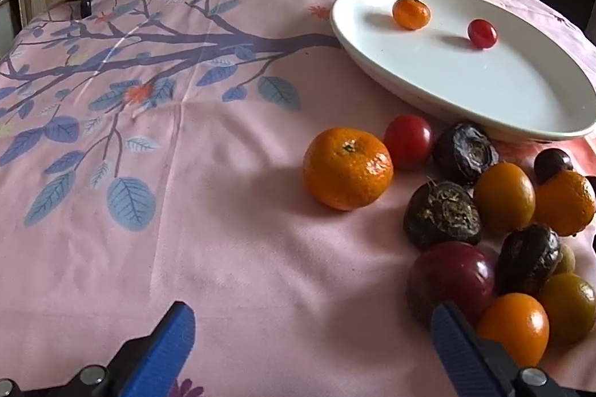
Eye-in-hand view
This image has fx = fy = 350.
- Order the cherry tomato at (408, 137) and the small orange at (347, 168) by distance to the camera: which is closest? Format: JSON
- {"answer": "small orange"}
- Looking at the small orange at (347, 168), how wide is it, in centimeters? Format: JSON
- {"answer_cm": 4.5}
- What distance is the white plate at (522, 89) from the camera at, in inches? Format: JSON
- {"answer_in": 10.4}
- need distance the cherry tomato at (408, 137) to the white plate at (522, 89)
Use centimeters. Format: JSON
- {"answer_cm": 17.1}
